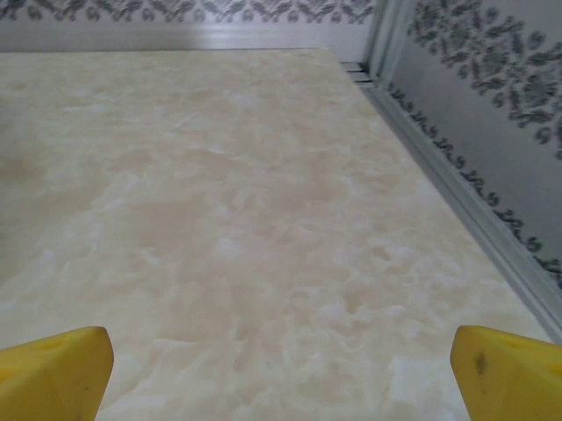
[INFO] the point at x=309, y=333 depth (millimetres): 201
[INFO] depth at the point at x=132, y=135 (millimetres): 313
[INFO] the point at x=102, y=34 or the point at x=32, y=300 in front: point at x=32, y=300
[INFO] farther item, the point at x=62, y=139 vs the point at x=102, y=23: point at x=102, y=23
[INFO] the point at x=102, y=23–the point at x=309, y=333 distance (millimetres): 422
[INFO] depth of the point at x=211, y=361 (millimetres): 185
